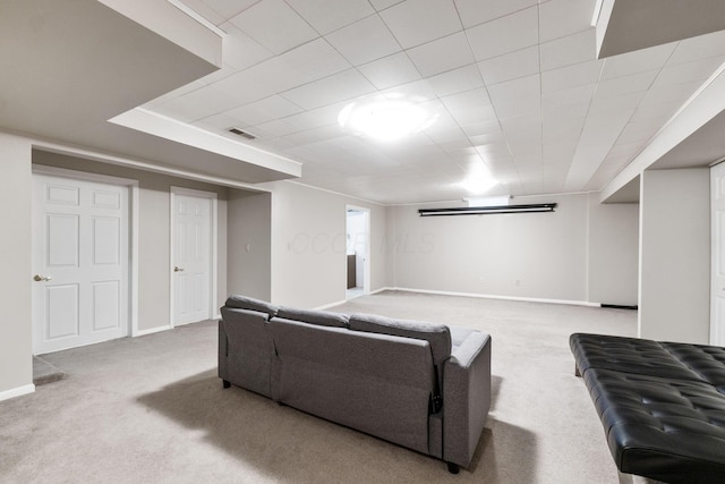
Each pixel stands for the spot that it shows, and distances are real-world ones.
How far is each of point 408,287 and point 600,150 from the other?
215 inches

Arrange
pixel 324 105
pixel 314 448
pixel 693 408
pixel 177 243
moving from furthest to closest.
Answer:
1. pixel 177 243
2. pixel 324 105
3. pixel 314 448
4. pixel 693 408

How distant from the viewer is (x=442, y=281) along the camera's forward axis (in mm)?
7836

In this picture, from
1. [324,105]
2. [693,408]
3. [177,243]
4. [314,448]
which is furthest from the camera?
[177,243]

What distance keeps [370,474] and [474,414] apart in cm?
65

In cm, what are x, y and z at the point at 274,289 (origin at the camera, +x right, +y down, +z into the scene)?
(-136, 74, 493)

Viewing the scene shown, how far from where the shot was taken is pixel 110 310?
4.00 meters

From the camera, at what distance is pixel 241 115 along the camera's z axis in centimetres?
264

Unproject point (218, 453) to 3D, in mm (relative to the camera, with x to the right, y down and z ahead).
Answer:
(-848, 1244, 1861)

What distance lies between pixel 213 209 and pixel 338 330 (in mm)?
4046

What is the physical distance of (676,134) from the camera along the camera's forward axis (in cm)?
262

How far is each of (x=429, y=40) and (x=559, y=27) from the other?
621 millimetres

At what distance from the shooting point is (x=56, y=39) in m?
1.40

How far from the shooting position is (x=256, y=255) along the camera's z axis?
16.4ft

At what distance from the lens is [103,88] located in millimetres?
1868

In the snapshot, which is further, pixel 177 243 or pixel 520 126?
pixel 177 243

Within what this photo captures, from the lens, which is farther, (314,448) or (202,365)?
(202,365)

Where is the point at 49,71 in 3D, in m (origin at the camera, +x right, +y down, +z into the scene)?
(-1.66, -0.90, 1.68)

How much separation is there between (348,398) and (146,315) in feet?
11.8

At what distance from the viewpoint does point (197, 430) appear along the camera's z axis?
209 centimetres

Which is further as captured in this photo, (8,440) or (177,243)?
(177,243)

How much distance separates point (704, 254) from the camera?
3.28m

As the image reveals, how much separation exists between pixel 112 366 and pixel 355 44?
11.9 ft
